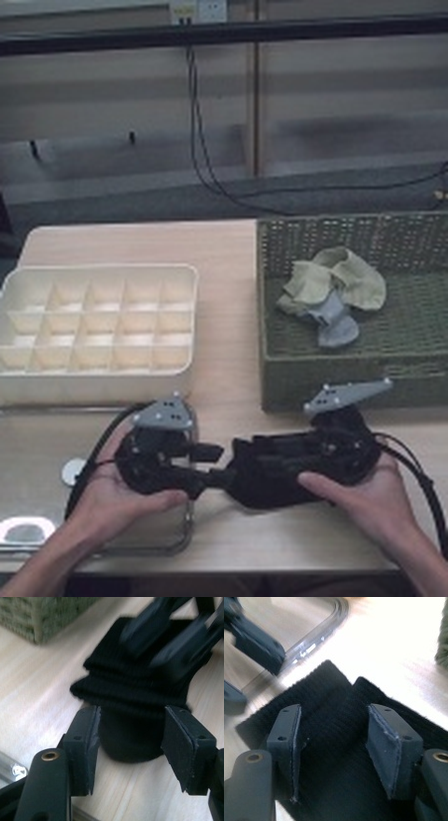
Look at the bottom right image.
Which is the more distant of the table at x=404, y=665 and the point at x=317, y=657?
Depth comparison of the table at x=404, y=665 and the point at x=317, y=657: the farther is the point at x=317, y=657.
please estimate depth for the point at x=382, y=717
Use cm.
From the viewpoint of this photo, the point at x=382, y=717 is 8.9 cm away.
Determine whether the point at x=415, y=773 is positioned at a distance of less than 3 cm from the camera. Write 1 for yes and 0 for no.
0
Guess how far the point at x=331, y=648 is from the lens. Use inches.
The camera is separated from the point at x=331, y=648 by 7.4 in.
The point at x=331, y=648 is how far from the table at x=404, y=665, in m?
The table at x=404, y=665 and the point at x=331, y=648 sit about 0.064 m from each other.
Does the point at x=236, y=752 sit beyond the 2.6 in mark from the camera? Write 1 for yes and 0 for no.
1
